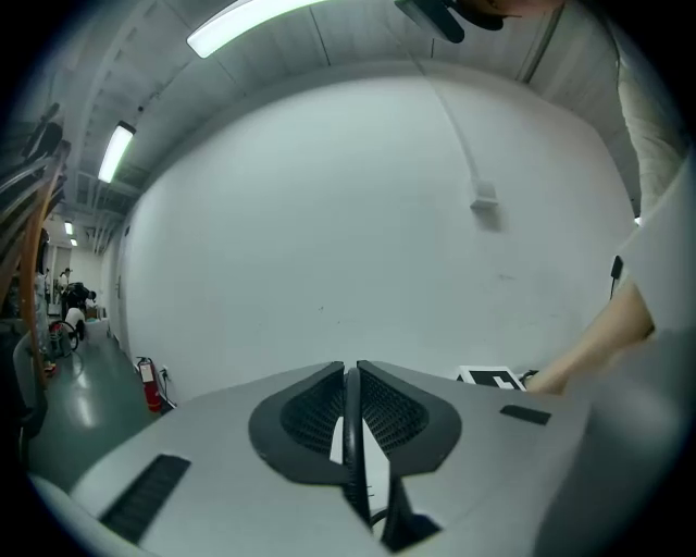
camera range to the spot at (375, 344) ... 18 in
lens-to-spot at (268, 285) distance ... 22 in
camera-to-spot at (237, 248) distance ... 23 in
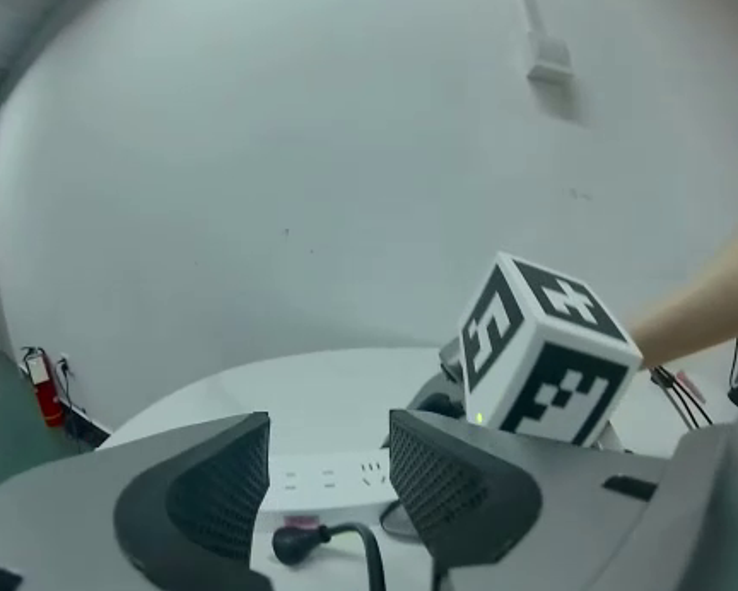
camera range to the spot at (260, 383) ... 14 in
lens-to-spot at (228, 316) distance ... 22 in
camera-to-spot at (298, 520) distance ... 6 in
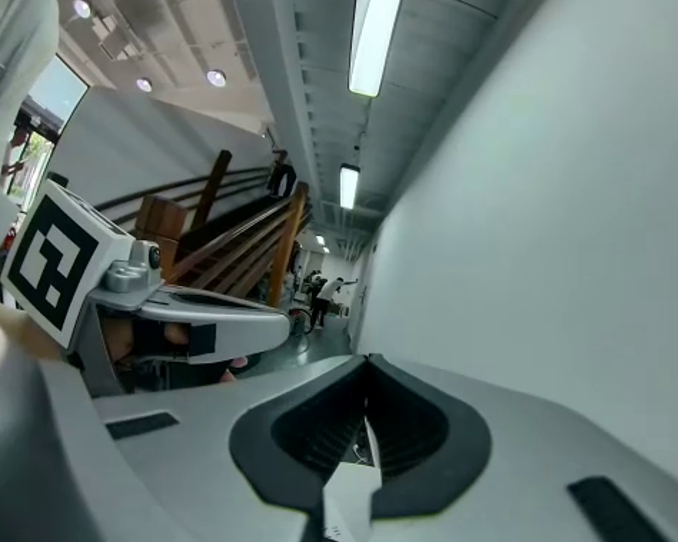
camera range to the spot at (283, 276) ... 110 in
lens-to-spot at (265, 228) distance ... 79 in
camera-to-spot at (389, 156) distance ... 80 in
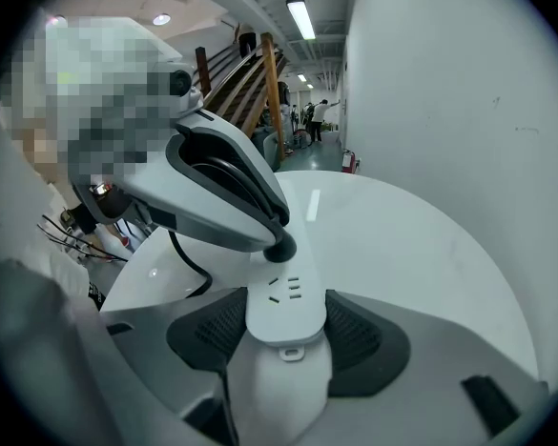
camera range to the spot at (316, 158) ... 110 in
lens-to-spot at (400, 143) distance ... 18 in
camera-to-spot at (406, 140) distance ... 16 in
